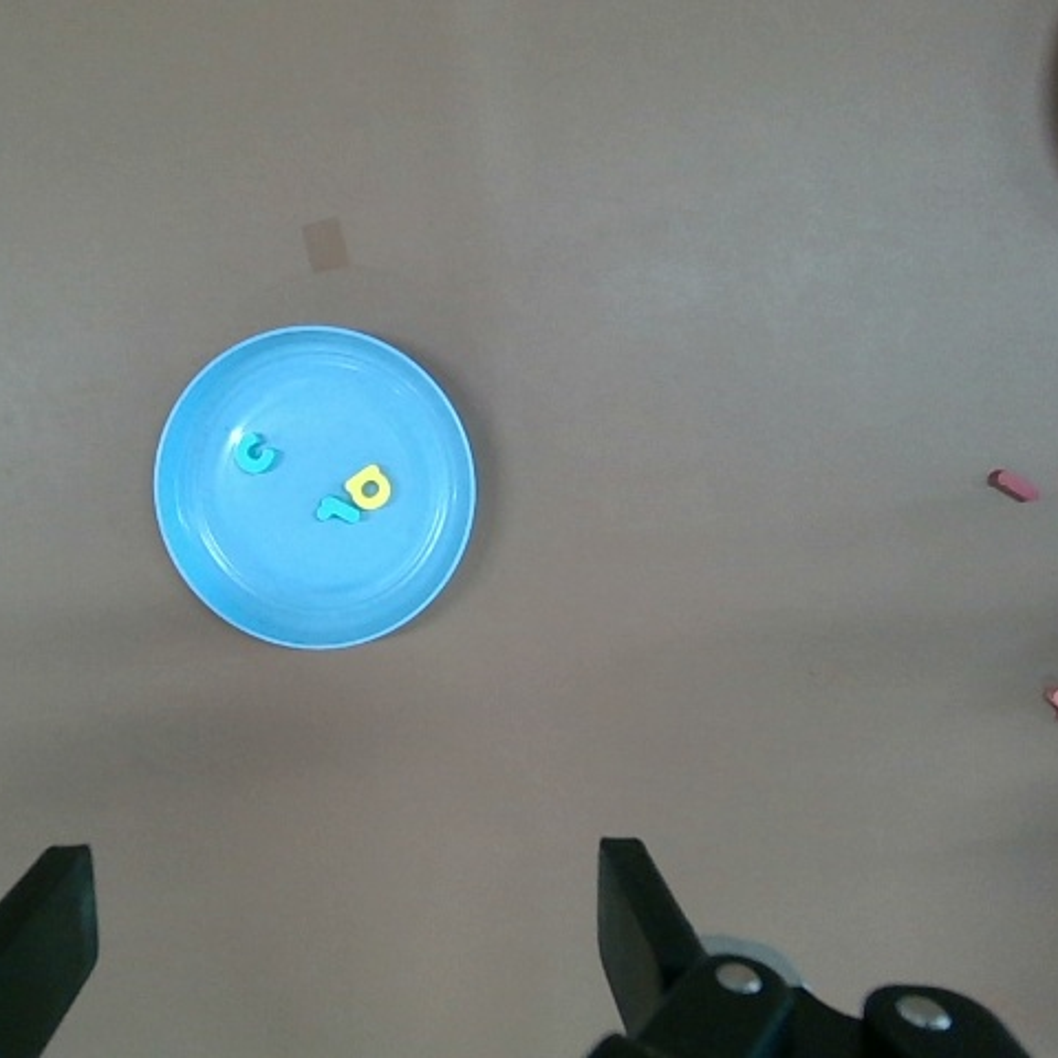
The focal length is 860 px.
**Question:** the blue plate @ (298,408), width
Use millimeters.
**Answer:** 197 millimeters

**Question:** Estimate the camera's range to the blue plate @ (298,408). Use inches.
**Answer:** 21.0 inches

